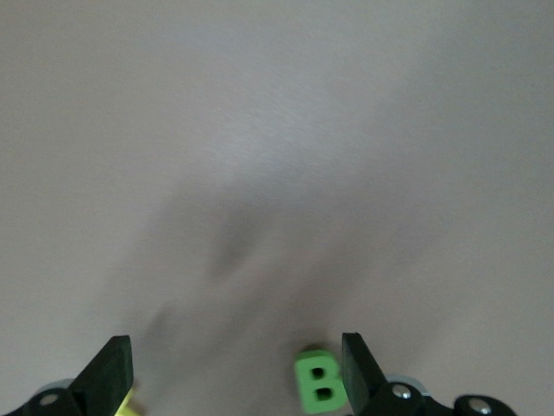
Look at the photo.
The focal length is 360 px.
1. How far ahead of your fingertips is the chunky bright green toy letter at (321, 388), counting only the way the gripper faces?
About 1.0in.
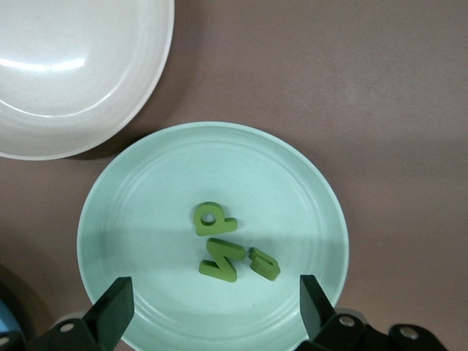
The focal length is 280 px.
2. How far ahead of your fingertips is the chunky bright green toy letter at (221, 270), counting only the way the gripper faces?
About 2.3in.
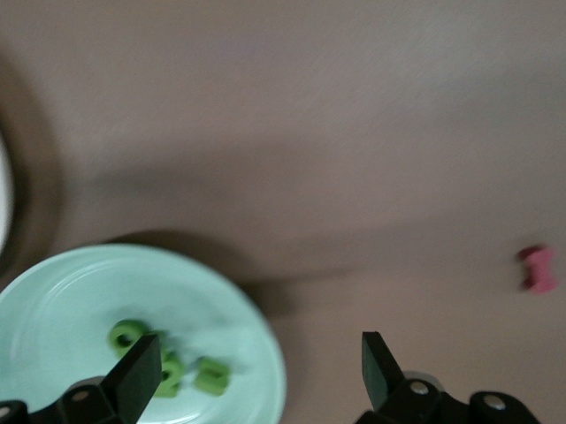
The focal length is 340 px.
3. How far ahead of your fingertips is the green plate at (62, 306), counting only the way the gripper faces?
About 2.5in.
